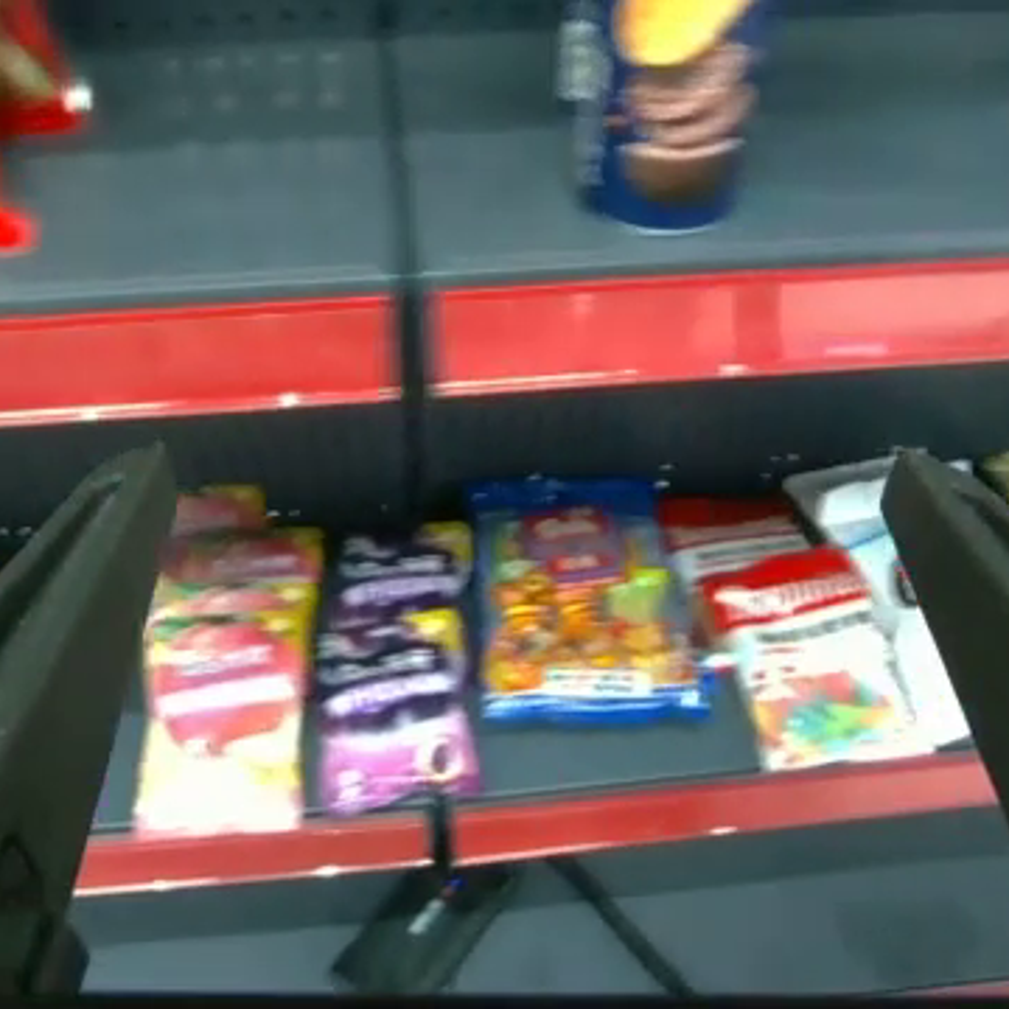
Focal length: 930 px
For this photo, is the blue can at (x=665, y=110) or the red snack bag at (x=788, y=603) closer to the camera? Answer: The blue can.
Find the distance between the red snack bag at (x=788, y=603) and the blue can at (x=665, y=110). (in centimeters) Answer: 47.7 cm.
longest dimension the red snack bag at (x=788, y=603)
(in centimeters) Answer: 16.9 cm.
